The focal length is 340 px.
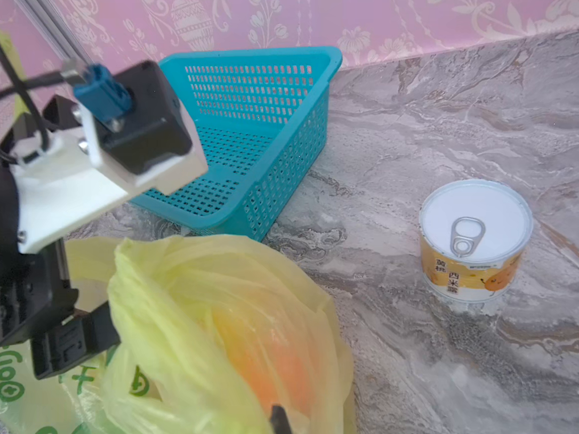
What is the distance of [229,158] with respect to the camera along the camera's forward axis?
0.522 meters

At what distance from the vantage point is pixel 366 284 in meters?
0.334

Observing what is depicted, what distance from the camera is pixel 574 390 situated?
243mm

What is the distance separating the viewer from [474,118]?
1.379 feet

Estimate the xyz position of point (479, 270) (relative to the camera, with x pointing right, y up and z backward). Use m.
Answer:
(0.138, -0.038, -0.262)

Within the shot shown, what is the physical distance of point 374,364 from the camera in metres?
0.288

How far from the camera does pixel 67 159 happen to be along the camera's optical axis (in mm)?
138

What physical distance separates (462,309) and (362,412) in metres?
0.116

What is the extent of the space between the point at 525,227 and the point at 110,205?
272 millimetres

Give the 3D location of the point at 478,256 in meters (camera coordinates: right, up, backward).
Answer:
(0.135, -0.027, -0.257)

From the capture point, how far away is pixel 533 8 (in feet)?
1.559

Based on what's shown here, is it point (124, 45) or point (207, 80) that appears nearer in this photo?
point (207, 80)

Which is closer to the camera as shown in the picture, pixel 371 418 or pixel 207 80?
pixel 371 418

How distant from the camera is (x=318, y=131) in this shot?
0.427 meters

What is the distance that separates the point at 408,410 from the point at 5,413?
26.8 centimetres

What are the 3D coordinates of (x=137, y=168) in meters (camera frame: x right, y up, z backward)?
(-0.066, 0.019, -0.143)

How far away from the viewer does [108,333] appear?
0.157 metres

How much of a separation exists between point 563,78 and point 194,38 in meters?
0.565

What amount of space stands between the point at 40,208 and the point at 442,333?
29.3 centimetres

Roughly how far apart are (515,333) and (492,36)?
41.1 centimetres

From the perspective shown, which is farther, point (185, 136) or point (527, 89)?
point (527, 89)

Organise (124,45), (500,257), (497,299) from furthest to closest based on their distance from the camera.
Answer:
(124,45) → (497,299) → (500,257)

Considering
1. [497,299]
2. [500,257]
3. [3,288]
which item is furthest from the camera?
[497,299]
